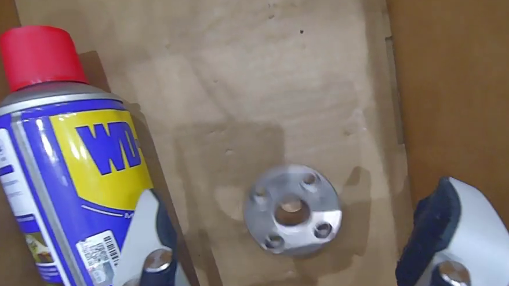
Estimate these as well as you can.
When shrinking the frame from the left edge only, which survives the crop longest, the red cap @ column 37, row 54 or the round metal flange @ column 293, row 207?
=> the round metal flange
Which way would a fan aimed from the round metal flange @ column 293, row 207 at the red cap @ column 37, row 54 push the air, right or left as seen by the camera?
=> left
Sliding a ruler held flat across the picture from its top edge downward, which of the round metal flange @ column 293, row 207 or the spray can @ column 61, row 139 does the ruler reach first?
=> the spray can
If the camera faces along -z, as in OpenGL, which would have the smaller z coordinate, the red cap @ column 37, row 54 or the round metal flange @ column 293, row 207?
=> the round metal flange
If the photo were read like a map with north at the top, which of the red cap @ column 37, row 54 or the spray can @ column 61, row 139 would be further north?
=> the red cap
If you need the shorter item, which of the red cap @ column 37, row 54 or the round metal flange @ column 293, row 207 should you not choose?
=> the round metal flange
